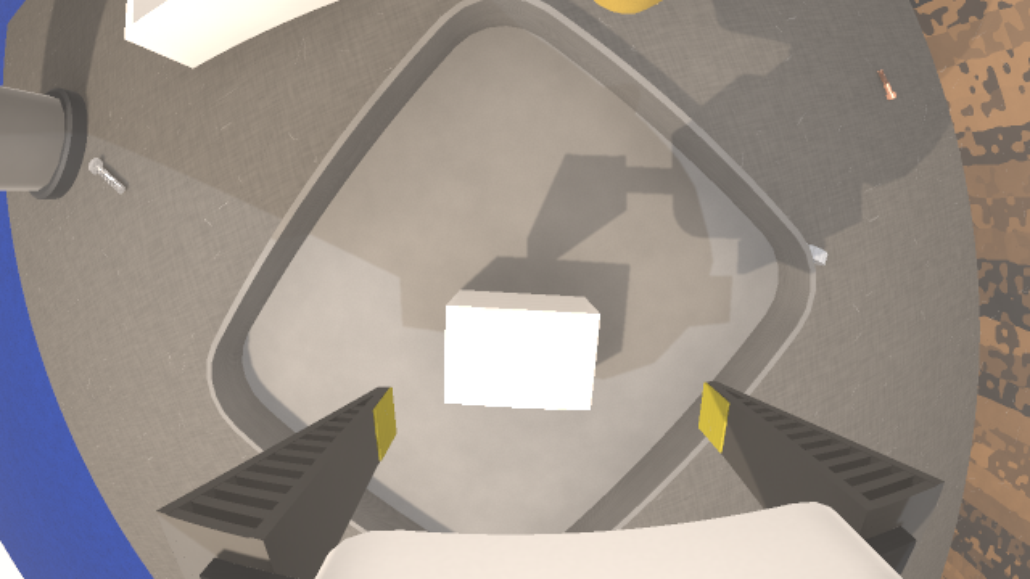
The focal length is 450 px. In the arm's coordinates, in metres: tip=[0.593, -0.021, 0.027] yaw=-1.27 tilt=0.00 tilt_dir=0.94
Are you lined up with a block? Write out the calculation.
Block: at (520, 349)
Going straight down, the gripper lands at: (541, 356)
Error right in the picture ≈ -0.009 m
Error up in the picture ≈ 0.003 m
Picture right, in the arm's axes = (cos(yaw), sin(yaw)) = (cos(-1.27), sin(-1.27)) = (0.296, -0.955)
Picture up, in the arm's axes = (-sin(yaw), cos(yaw)) = (0.955, 0.296)
Move = error right * picture right + error up * picture up = -0.009 * (0.296, -0.955) + 0.003 * (0.955, 0.296) = (0.000, 0.009) m
Goal = tip + move = (0.593, -0.021) + (0.000, 0.009) = (0.593, -0.012) m
Length of the move = sqrt(0.000^2 + 0.009^2) = 0.009 m
Lined up (within 0.02 m)? 0.009 < 0.02, so yes
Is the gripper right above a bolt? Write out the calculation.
Bolt: at (887, 86)
Going straight down, the gripper lands at: (541, 356)
Error right in the picture ≈ 0.238 m
Error up in the picture ≈ 0.157 m
Picture right, in the arm's axes = (cos(yaw), sin(yaw)) = (cos(-1.27), sin(-1.27)) = (0.296, -0.955)
Picture up, in the arm's axes = (-sin(yaw), cos(yaw)) = (0.955, 0.296)
Move = error right * picture right + error up * picture up = 0.238 * (0.296, -0.955) + 0.157 * (0.955, 0.296) = (0.220, -0.181) m
Goal = tip + move = (0.593, -0.021) + (0.220, -0.181) = (0.813, -0.202) m
Length of the move = sqrt(0.220^2 + (-0.181)^2) = 0.285 m
Lined up (within 0.02 m)? 0.285 >= 0.02, so no
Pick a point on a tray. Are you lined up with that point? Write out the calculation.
Tray: at (527, 209)
Going straight down, the gripper lands at: (541, 356)
Error right in the picture ≈ -0.005 m
Error up in the picture ≈ 0.062 m
Picture right, in the arm's axes = (cos(yaw), sin(yaw)) = (cos(-1.27), sin(-1.27)) = (0.296, -0.955)
Picture up, in the arm's axes = (-sin(yaw), cos(yaw)) = (0.955, 0.296)
Move = error right * picture right + error up * picture up = -0.005 * (0.296, -0.955) + 0.062 * (0.955, 0.296) = (0.058, 0.023) m
Goal = tip + move = (0.593, -0.021) + (0.058, 0.023) = (0.651, 0.002) m
Length of the move = sqrt(0.058^2 + 0.023^2) = 0.062 m
Lined up (within 0.02 m)? 0.062 >= 0.02, so no
